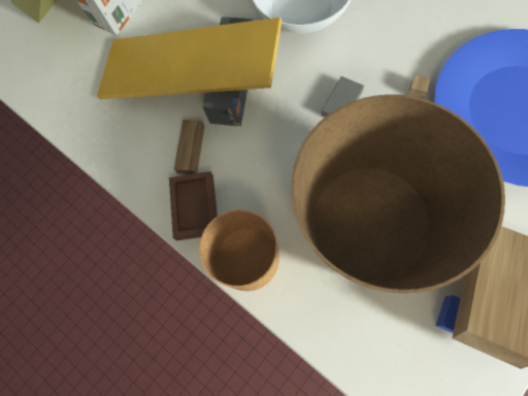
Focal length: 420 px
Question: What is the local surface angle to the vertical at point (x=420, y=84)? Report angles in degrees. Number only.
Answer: 89

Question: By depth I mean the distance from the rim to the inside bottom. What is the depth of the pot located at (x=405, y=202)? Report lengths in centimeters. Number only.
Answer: 13

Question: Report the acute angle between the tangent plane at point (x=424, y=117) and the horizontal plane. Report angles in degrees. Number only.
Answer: 82

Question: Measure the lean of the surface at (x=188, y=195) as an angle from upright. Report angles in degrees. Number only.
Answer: 90

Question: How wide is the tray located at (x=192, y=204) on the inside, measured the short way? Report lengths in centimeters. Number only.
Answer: 4

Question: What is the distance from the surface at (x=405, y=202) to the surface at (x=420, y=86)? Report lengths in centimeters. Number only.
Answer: 15

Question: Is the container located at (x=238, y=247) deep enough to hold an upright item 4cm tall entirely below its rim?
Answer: Yes

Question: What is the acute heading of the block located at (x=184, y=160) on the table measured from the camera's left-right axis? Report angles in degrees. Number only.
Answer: 84

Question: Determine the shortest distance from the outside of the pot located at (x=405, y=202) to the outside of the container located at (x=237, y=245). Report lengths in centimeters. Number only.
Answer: 3

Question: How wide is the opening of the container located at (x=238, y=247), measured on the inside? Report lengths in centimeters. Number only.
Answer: 8

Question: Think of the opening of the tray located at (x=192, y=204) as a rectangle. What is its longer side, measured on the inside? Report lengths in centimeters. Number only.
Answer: 6

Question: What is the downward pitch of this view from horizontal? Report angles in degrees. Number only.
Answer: 73

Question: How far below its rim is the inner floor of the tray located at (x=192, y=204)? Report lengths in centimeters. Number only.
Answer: 1

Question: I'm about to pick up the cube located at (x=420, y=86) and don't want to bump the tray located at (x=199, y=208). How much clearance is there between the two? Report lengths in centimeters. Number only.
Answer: 27

